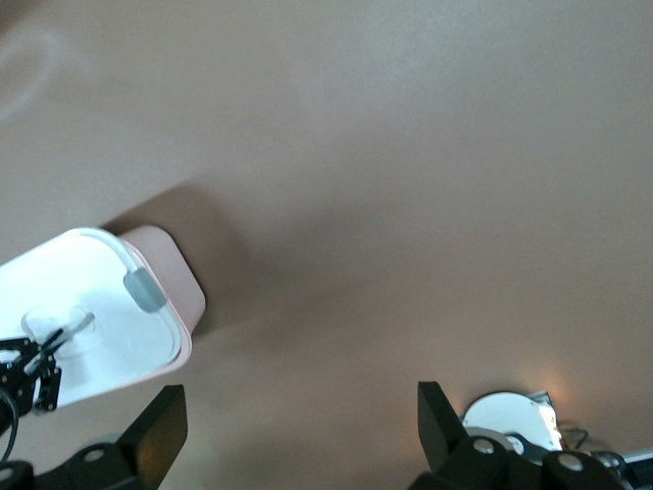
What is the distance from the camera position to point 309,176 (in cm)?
63.2

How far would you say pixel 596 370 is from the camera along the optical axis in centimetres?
70.6

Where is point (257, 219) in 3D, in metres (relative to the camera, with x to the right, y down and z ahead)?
(-0.121, -0.045, 0.669)

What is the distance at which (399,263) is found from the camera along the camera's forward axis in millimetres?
671

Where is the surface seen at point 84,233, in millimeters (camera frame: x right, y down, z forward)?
(-346, -19, 554)

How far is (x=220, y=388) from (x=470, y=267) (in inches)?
21.68

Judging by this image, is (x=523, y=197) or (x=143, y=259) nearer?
(x=143, y=259)

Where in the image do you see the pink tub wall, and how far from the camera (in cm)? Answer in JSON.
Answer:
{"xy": [176, 274], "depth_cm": 63.9}

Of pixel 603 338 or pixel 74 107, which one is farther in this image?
pixel 603 338

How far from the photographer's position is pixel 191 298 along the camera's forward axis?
0.659 metres

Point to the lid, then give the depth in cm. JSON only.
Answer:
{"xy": [92, 306], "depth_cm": 59.4}

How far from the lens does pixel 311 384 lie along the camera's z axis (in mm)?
785

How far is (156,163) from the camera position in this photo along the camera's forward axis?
0.651 m

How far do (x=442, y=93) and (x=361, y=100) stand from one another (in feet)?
0.382

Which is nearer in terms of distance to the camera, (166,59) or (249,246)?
(166,59)

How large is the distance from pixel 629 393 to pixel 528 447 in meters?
0.241

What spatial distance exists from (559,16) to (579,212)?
280 mm

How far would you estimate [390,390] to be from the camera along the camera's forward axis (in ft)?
2.526

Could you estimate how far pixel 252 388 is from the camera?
31.68 inches
